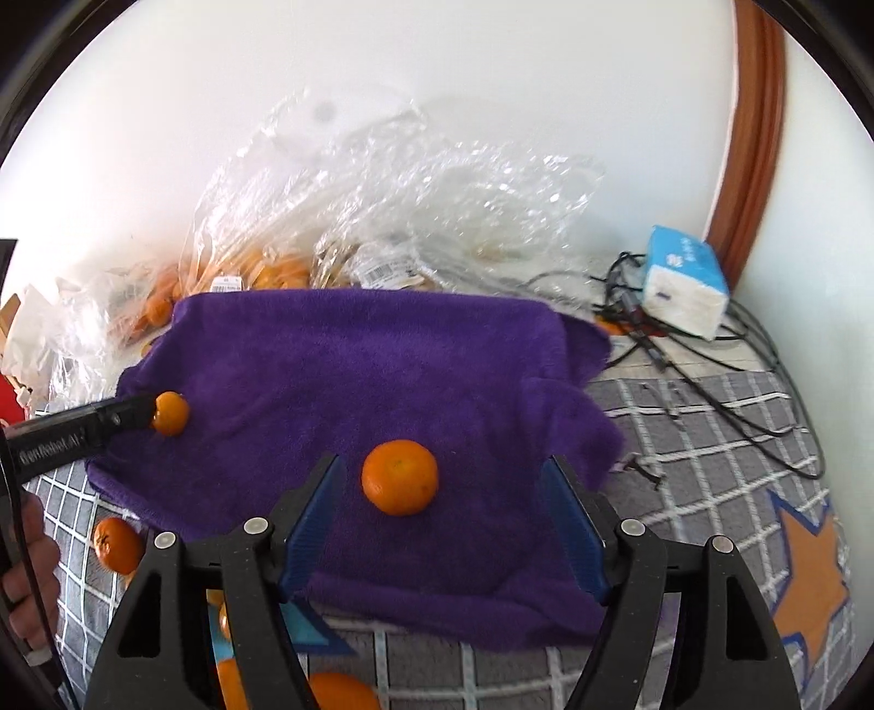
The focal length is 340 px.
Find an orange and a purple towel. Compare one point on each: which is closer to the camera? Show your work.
Orange: at (399, 474), depth ≈ 15.9 cm
Purple towel: at (287, 378), depth ≈ 23.7 cm
Compare the depths: 15.9 < 23.7
Closer: orange
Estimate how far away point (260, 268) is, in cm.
28.3
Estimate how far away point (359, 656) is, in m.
0.12
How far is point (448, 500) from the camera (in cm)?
17.6
